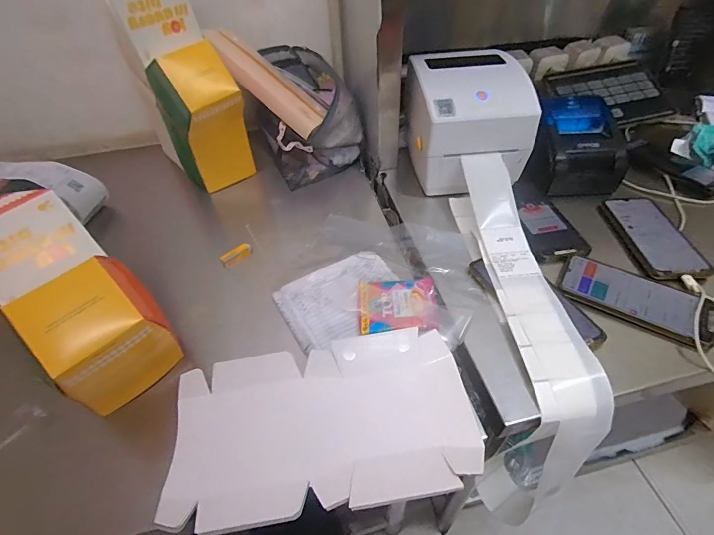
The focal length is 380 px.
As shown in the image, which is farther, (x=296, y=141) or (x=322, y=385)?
(x=296, y=141)

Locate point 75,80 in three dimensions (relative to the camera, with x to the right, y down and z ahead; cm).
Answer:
(-63.1, -42.0, 85.1)

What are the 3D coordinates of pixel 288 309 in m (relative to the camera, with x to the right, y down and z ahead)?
(-0.096, 0.058, 0.531)

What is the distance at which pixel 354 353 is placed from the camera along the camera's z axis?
454 mm

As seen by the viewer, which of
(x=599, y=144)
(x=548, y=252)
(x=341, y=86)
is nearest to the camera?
(x=548, y=252)

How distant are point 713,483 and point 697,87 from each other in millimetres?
1076

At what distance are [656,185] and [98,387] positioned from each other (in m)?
0.891

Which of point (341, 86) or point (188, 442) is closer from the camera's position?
point (188, 442)

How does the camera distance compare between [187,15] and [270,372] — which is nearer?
[270,372]

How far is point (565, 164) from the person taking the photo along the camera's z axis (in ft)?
2.029

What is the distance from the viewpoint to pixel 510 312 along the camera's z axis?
1.560 feet

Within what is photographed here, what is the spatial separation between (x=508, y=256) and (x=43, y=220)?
22.88 inches

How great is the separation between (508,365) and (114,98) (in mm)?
1022

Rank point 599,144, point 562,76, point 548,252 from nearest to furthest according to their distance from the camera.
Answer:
point 548,252 → point 599,144 → point 562,76

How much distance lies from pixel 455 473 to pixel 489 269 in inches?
10.44

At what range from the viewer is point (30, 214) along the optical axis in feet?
1.423

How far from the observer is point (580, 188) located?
0.645 metres

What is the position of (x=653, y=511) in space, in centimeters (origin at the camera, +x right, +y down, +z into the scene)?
(79.6, 65.6, 102.1)

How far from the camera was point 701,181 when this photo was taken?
0.657m

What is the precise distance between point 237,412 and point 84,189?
0.518 meters

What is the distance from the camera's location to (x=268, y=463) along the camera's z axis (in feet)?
1.288

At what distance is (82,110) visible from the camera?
2.860 feet

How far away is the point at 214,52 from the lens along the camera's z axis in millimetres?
595
